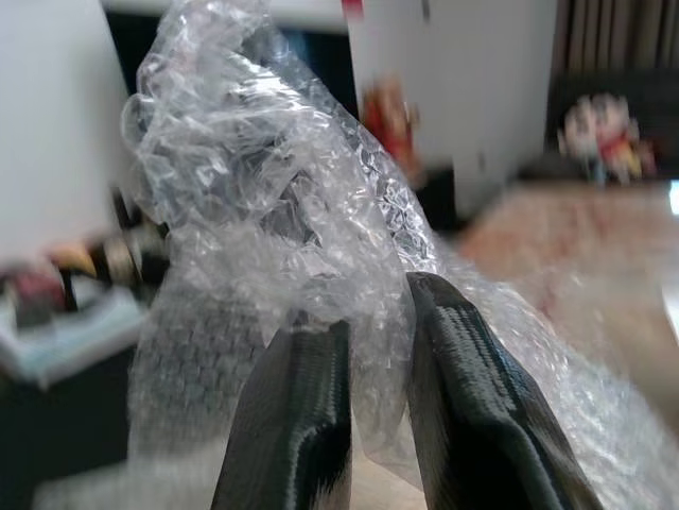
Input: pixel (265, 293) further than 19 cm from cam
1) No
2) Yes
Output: 1
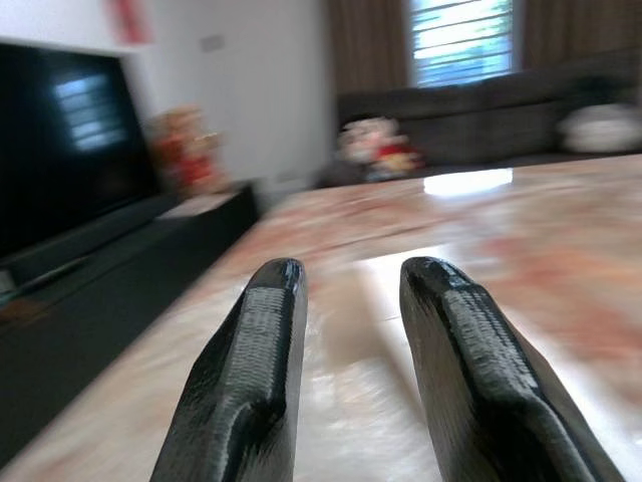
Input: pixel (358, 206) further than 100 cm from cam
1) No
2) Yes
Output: 1
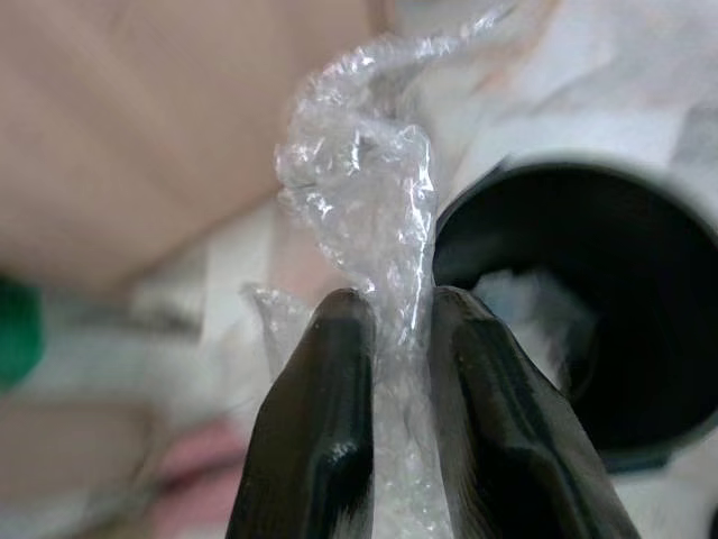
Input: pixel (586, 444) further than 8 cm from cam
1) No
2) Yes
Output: 1
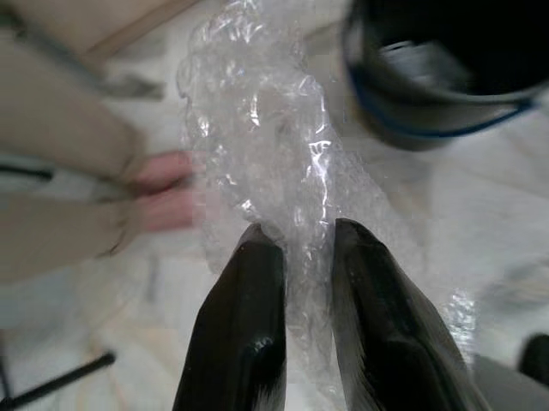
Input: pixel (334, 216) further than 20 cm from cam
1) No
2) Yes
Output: 1
